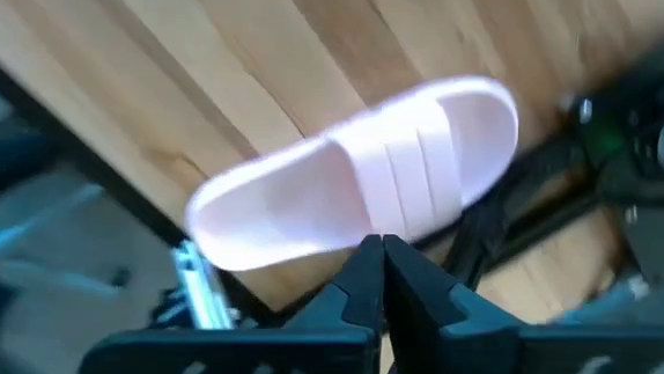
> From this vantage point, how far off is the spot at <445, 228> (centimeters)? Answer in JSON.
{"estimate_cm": 29.2}
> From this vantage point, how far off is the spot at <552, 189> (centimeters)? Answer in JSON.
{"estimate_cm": 29.4}
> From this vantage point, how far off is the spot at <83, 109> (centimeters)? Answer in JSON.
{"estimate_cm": 27.8}
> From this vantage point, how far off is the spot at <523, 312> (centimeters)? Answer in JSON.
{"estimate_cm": 36.1}
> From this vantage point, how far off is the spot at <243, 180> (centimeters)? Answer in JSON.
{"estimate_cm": 29.1}
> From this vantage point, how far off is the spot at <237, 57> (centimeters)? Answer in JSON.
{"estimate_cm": 26.4}
